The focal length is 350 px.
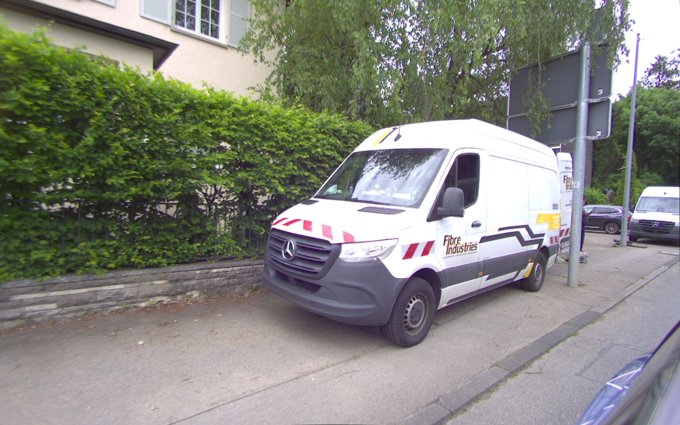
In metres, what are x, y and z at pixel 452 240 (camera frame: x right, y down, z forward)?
(1.32, 0.34, 3.95)

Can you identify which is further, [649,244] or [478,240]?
[649,244]

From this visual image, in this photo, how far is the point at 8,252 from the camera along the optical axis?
11.9ft

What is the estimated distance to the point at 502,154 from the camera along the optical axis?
4916mm

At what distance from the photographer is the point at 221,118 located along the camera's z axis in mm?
4548

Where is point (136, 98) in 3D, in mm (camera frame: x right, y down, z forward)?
(-2147, -1146, 3803)

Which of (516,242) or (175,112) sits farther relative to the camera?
(516,242)

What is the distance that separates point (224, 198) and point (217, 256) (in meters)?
0.81

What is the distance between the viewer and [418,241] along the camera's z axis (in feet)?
11.3

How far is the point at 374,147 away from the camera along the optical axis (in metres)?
4.82

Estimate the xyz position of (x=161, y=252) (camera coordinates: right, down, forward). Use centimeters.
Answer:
(-223, 54, 450)

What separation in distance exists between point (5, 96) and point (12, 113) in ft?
1.14

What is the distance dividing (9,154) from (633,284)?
32.4 ft

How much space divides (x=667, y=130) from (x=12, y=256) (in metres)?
55.6

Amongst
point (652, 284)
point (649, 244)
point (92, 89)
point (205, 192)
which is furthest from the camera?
point (649, 244)

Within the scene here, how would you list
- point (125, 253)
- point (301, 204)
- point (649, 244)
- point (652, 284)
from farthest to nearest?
point (649, 244), point (652, 284), point (301, 204), point (125, 253)

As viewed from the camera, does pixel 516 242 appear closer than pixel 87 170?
No

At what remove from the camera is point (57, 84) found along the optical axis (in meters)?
3.53

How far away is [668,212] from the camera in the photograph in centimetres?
1506

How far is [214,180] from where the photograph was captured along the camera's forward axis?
4.39 meters

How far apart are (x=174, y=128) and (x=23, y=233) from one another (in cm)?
185

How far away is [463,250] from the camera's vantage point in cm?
414

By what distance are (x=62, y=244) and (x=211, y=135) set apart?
2.05 metres
